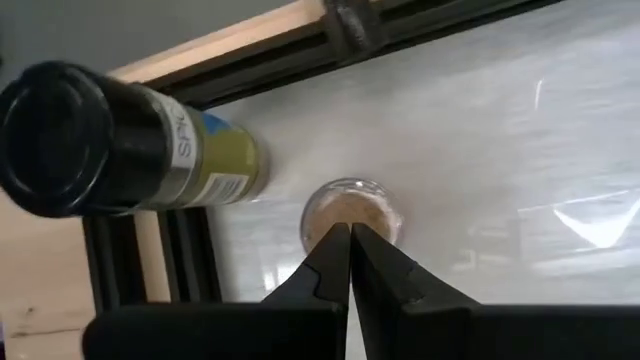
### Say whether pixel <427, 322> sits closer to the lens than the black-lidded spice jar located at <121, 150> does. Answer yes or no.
yes

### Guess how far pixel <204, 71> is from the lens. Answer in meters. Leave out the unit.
0.179

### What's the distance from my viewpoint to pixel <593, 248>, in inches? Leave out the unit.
5.7

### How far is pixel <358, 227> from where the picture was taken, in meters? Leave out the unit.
0.100

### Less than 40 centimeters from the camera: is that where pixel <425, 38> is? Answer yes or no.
yes

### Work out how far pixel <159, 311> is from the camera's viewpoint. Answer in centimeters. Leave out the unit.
3.4

